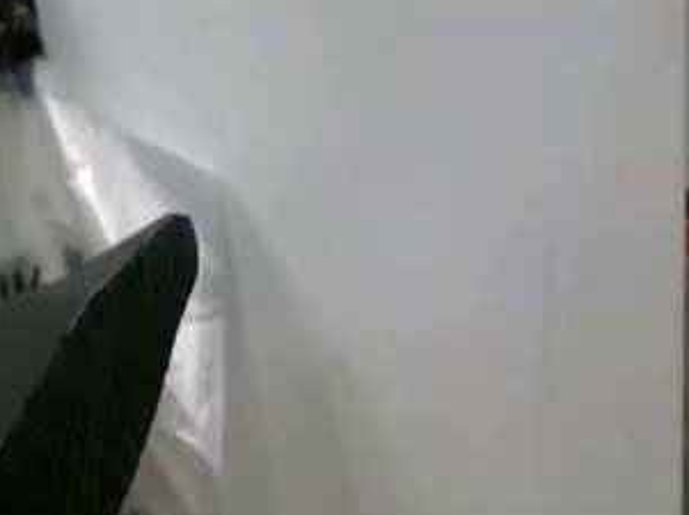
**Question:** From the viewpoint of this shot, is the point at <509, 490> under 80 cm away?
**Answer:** yes

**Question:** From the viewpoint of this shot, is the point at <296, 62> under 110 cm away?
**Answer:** yes

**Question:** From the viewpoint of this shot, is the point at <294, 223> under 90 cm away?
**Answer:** yes

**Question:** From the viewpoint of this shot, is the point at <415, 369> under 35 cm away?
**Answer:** no

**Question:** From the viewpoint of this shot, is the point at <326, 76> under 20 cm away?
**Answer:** no

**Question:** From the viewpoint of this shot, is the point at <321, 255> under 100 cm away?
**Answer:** yes

